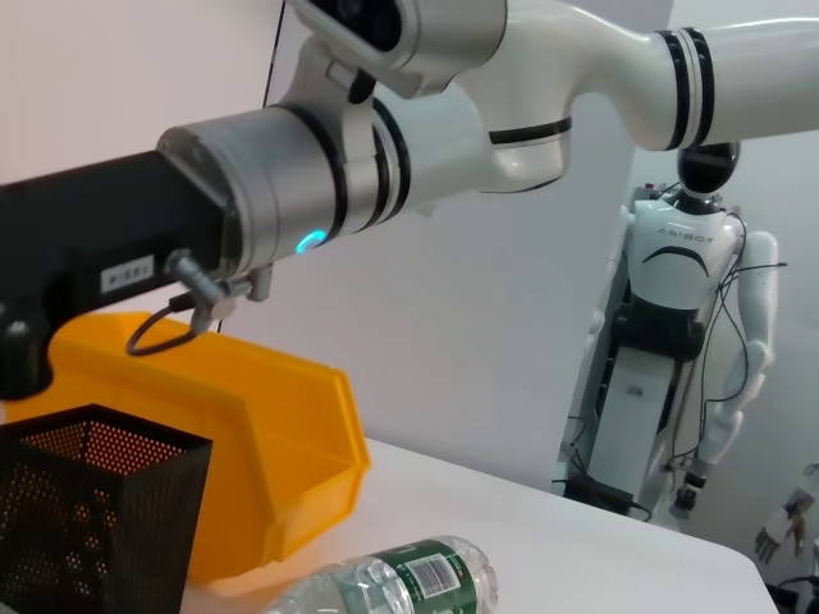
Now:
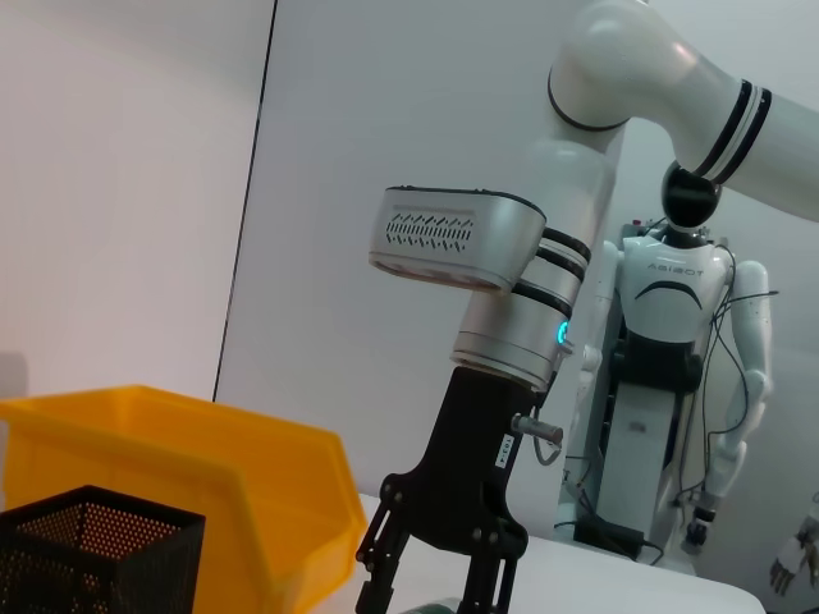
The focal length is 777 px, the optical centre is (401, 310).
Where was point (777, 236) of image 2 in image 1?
[790, 207]
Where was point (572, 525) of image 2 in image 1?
[563, 483]
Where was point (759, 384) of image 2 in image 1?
[760, 355]
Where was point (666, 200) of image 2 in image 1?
[681, 164]
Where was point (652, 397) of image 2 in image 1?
[651, 362]
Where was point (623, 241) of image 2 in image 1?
[635, 203]
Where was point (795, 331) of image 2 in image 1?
[800, 305]
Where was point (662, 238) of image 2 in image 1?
[674, 203]
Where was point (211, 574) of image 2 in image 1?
[214, 501]
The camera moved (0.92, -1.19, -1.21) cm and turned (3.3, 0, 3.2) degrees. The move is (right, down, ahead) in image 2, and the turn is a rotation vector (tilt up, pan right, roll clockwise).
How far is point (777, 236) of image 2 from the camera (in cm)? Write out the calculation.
Same point in image 1: (790, 207)
Lens distortion: small
With the camera's turn undone = (790, 207) rotated by (-3.3, 0, -3.2) degrees = (782, 231)
Shift in x = 782 - 777 = 5 px, too small to triangulate
Depth: about 252.9 cm
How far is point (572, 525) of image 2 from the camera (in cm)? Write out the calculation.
Same point in image 1: (563, 483)
Lens distortion: small
With the camera's turn undone = (563, 483) rotated by (-3.3, 0, -3.2) degrees = (576, 521)
Shift in x = 576 - 572 = 4 px, too small to triangulate
Depth: about 250.7 cm
